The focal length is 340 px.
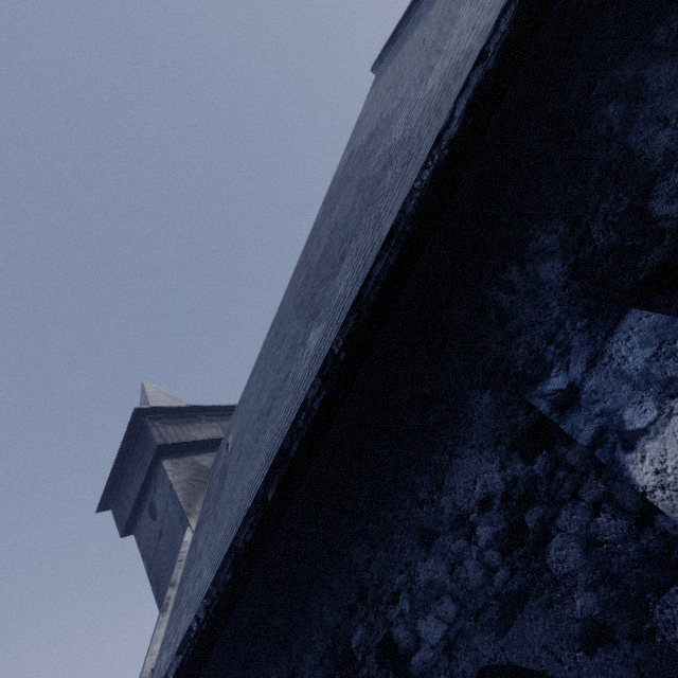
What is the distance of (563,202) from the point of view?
2152 mm

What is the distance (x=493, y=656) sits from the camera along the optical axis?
2.14m

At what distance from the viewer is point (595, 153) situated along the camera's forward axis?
207cm

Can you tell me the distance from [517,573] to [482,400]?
1063mm

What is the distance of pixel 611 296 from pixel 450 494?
5.32ft

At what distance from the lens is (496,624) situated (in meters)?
2.15

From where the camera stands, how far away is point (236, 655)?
366cm

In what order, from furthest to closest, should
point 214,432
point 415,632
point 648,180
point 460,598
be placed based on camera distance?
1. point 214,432
2. point 415,632
3. point 460,598
4. point 648,180

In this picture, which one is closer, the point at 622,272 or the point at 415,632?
the point at 622,272

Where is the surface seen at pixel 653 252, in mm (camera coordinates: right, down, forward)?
(1721, -473, 1857)

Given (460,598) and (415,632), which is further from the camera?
(415,632)

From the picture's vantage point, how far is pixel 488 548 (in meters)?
2.22

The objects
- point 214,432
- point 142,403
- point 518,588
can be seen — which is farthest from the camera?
point 142,403

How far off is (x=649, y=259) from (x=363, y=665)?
3500 millimetres

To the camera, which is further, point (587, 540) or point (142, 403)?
point (142, 403)

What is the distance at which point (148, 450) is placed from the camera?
1074cm

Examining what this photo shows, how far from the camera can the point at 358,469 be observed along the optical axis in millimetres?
2918

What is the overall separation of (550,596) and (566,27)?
3.60 metres

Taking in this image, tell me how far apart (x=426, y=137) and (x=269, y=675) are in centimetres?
534

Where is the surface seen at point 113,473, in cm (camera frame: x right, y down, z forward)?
(-771, 459, 1162)

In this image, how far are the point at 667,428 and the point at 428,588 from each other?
1950mm

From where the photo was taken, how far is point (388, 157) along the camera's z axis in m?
4.20

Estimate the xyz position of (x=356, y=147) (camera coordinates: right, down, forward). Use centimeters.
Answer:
(37, -405, 717)
